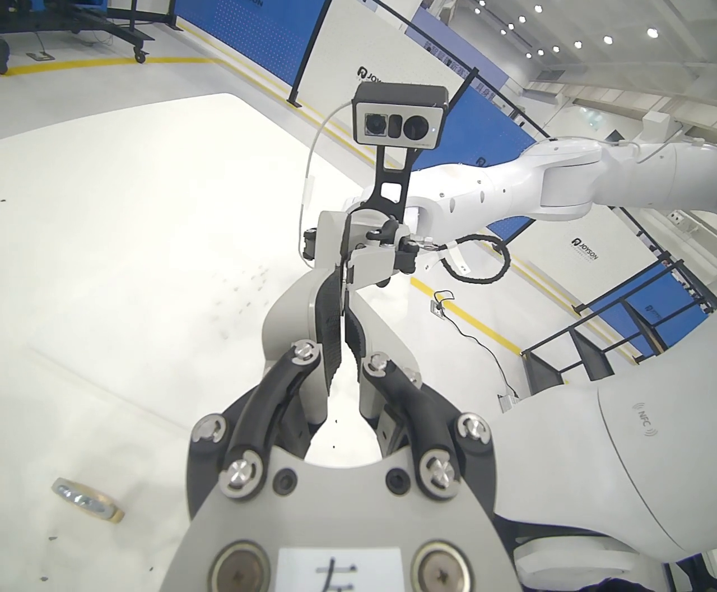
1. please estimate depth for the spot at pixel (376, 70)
approximately 7 feet
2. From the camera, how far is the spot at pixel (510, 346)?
approximately 7 feet
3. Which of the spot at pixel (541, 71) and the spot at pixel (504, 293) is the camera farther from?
the spot at pixel (541, 71)
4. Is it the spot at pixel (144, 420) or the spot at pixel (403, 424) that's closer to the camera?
the spot at pixel (403, 424)
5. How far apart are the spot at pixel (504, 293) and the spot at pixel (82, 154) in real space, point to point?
approximately 10 feet
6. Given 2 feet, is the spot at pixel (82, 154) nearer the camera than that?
yes
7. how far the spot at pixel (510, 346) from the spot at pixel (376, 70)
approximately 8 feet
